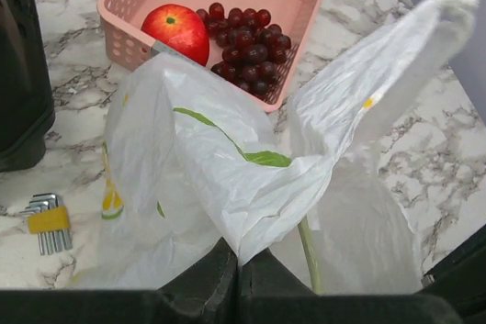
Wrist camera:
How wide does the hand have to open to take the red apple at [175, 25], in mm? 67
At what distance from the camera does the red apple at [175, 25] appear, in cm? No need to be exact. 38
